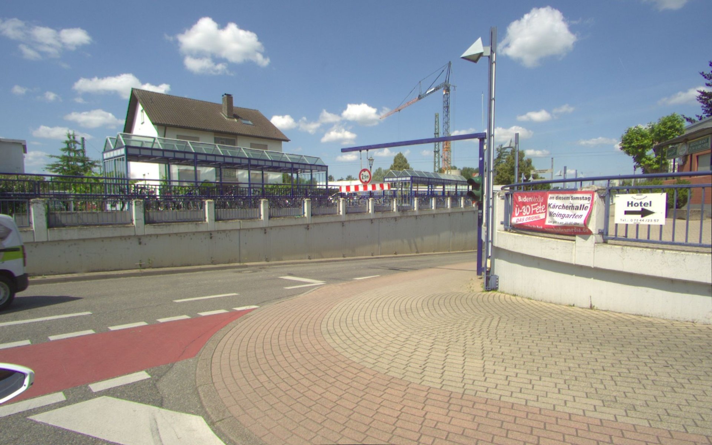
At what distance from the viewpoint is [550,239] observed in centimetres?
640

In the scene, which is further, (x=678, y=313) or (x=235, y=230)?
(x=235, y=230)

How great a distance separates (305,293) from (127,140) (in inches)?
432

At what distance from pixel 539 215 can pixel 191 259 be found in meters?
12.1

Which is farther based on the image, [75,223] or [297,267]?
[297,267]

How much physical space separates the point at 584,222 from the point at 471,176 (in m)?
6.65

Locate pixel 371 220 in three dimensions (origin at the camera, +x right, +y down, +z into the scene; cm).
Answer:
(92, -51, 2213)

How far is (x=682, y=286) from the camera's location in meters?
4.63

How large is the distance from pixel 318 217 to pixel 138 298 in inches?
438

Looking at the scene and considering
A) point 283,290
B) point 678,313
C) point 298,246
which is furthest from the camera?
point 298,246

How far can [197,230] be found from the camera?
1388 cm

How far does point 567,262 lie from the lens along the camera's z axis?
5.88 meters

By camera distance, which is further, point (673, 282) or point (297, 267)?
point (297, 267)

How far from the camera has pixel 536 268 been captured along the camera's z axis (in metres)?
6.66

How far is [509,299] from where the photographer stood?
23.2 ft

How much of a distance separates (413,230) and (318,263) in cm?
987

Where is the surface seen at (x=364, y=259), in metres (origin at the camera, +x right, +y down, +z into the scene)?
(0.46, 1.69, 21.01)

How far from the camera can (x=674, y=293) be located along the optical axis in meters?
4.70

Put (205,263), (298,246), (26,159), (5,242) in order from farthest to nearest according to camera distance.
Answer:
1. (26,159)
2. (298,246)
3. (205,263)
4. (5,242)

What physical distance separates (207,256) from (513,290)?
11408 millimetres

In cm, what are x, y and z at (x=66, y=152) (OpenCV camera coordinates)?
(-3571, -909, 4482)

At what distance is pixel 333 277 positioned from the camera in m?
12.7

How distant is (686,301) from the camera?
4.59m
